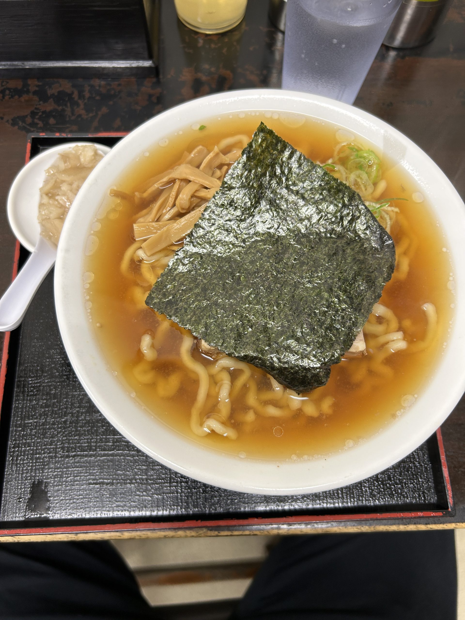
From the image, the width of the nori seaweed sheet is estimated at 3.8 inches.
The span of the soy sauce broth from edge to edge is 7.3 inches.
From the lens, the nori seaweed sheet is about 9.4 inches away.
